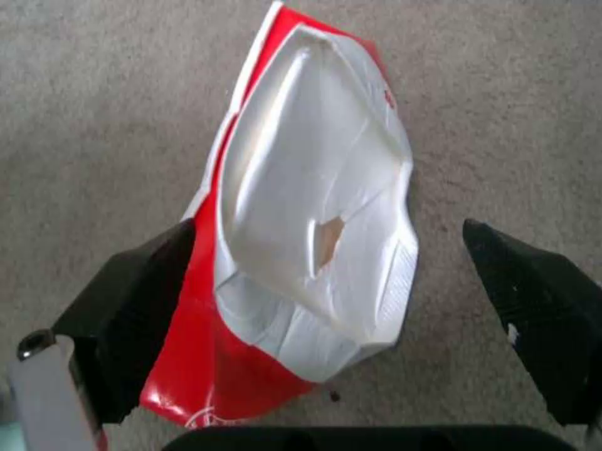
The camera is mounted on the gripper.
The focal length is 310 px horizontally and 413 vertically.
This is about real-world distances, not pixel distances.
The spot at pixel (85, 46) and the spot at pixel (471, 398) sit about 26.9 centimeters from each other.
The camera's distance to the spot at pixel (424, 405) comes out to 13.0 centimeters.
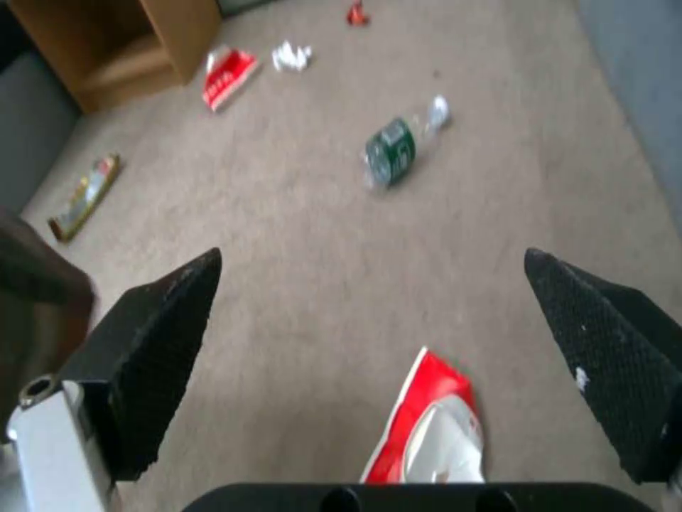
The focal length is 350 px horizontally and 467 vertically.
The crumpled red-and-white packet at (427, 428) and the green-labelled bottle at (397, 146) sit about 31.5 centimeters from each other.
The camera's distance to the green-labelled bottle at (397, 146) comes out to 52.5 centimeters.
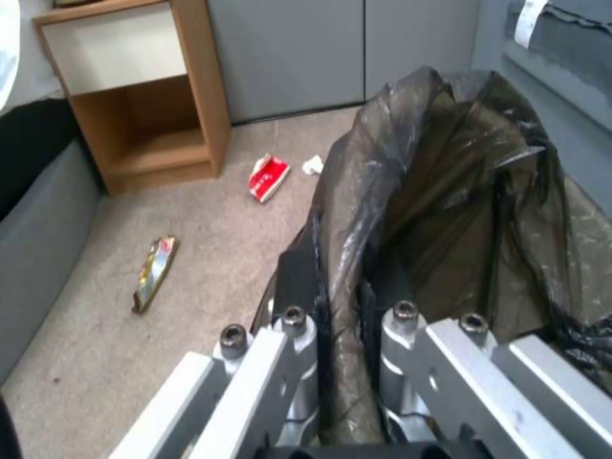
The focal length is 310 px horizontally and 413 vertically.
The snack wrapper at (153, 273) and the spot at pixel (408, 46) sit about 108.5 centimeters from each other.
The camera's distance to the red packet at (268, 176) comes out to 100.9 centimeters.
